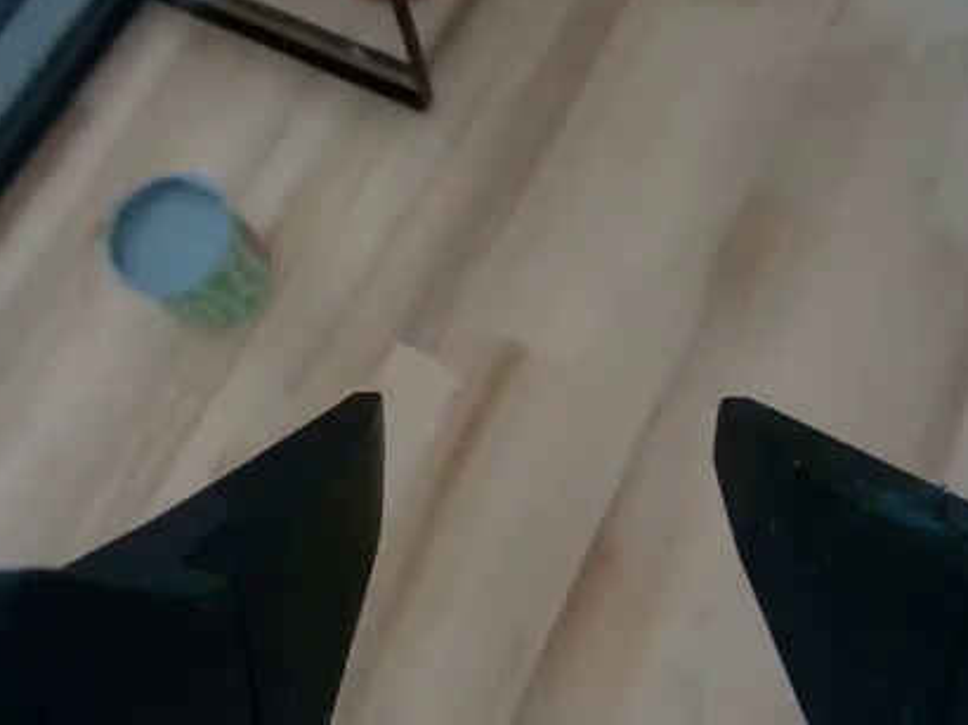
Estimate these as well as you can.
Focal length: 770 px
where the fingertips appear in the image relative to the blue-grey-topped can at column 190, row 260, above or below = Below.
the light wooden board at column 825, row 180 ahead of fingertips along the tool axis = 32.1cm.
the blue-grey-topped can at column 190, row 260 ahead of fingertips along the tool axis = 25.8cm.
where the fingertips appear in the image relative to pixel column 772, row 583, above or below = Above.
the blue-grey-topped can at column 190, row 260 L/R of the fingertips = Left.
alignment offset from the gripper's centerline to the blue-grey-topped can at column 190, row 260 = 15.9cm left, then 5.0cm down.
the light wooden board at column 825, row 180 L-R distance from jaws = 16.9cm right.
